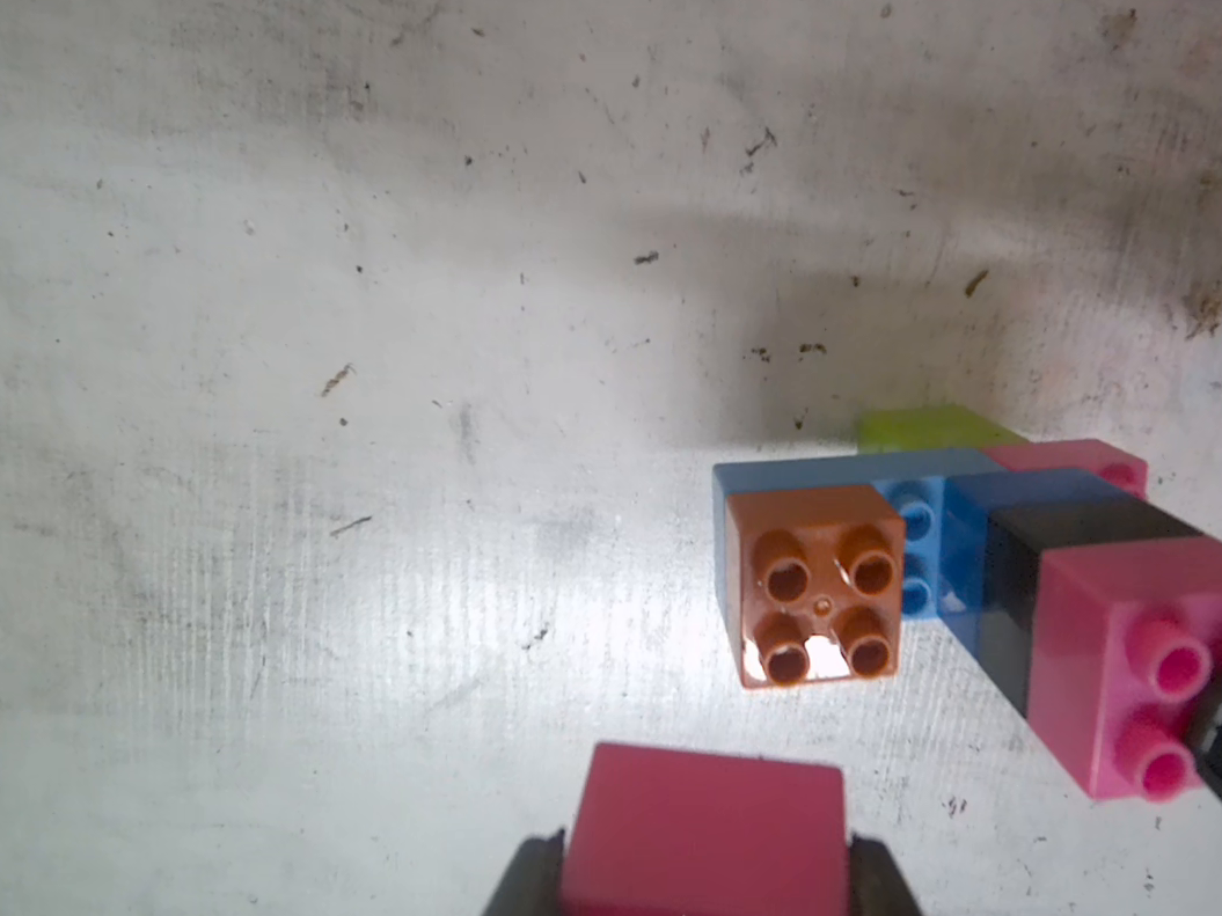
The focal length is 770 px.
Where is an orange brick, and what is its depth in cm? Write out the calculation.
Position in the image: (818, 542)
Opposite edges: (725, 591), (900, 579)
Apparent size = √((900 - 725)² + (591 - 579)²) = 175 px
Physical size ≈ 3.3 cm
Depth = focal length × physical size / apparent size = 770 × 3.3 / 175 = 14.5 cm
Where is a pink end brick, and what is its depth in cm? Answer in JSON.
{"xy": [702, 880], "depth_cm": 9.0}
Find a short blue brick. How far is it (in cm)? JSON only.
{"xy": [904, 475], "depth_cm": 16.7}
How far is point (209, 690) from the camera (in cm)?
21.6
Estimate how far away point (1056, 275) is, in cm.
21.8
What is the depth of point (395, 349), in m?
0.200
